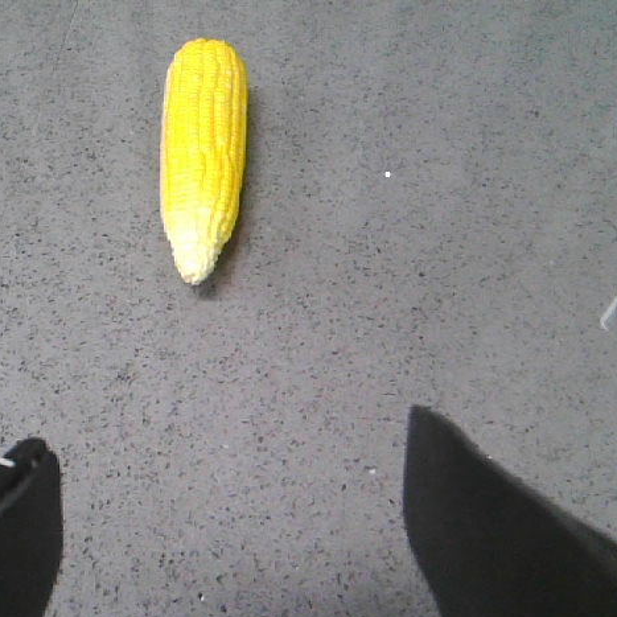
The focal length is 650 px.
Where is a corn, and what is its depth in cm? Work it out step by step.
Position in the image: (204, 122)
Endpoints: (162, 159), (243, 163)
Apparent size = sqrt((243 - 162)^2 + (163 - 159)^2) = 81 px
Physical size ≈ 4.5 cm
Depth = focal length * physical size / apparent size = 650 * 4.5 / 81 = 36.1 cm
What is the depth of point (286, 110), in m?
0.441
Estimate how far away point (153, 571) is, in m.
0.259
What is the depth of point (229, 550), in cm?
26.4
